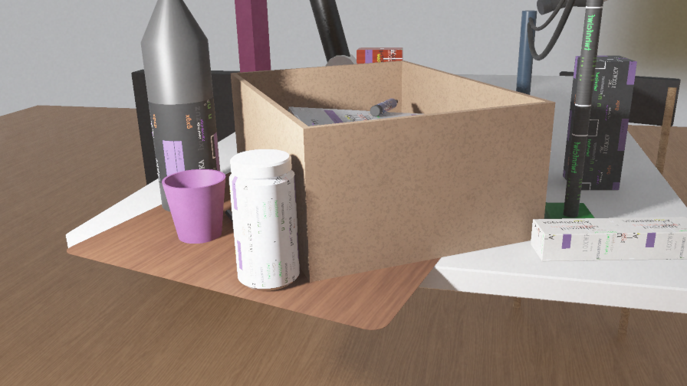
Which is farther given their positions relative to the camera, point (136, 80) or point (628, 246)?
point (136, 80)

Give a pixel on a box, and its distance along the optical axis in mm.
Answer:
(604, 122), 876 mm

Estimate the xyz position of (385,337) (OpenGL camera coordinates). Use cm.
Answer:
(15.0, -51.7, -218.0)

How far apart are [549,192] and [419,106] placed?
250 mm

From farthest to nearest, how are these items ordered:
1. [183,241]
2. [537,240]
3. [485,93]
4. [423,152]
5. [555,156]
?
[555,156], [485,93], [183,241], [537,240], [423,152]

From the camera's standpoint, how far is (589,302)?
2.158 ft

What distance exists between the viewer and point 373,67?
1026 mm

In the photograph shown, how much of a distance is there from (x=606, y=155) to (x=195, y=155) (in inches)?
23.23

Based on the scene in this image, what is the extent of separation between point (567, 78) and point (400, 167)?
138.1cm

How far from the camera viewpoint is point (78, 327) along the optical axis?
2.29m

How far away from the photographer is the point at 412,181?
0.66 metres

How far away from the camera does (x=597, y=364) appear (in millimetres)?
2003

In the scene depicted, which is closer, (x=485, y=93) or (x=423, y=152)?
(x=423, y=152)

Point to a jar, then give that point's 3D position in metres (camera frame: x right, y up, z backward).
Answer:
(264, 218), at (-0.078, -0.026, -0.608)

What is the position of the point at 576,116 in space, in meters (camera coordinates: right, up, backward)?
(0.282, 0.093, -0.736)

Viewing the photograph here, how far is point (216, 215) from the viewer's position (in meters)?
0.76

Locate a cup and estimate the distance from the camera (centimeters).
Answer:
(196, 204), 73.4 centimeters

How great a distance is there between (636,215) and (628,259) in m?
0.15

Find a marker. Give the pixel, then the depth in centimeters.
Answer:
(383, 107), 90.5 centimeters

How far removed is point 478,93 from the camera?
831 millimetres

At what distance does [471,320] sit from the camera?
7.459ft
